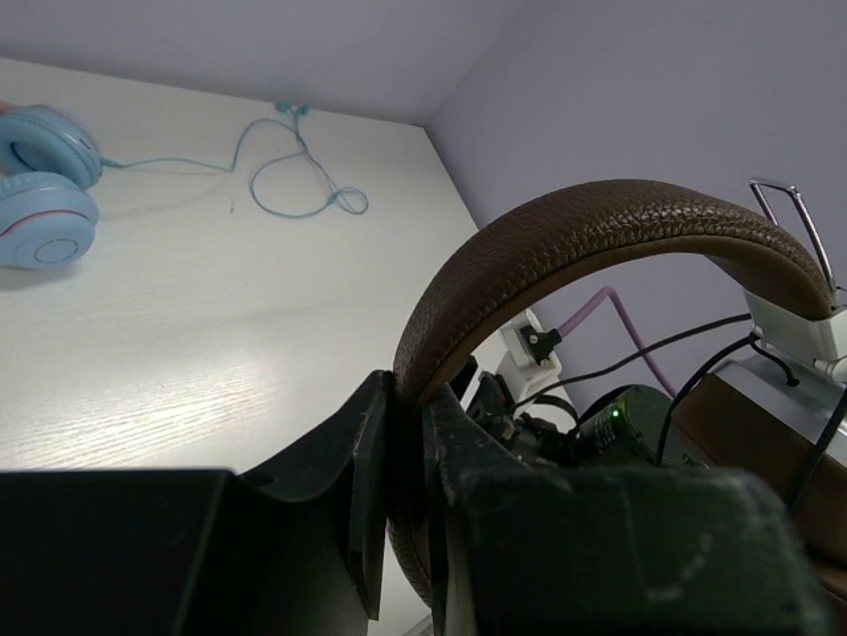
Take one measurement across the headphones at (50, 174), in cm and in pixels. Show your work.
Physical span ≈ 14.1 cm
Edge pixels: (50, 107), (50, 266)
Apparent span = 266 - 107 = 159 px
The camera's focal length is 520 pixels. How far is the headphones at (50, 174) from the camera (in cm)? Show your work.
Depth = focal length * physical span / apparent span = 520 * 14.1 / 159 = 46.1 cm
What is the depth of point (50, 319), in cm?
44.2
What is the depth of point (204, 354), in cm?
51.2
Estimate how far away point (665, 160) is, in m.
0.709
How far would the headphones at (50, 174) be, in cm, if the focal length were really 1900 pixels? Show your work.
Depth = focal length * physical span / apparent span = 1900 * 14.1 / 159 = 168.5 cm
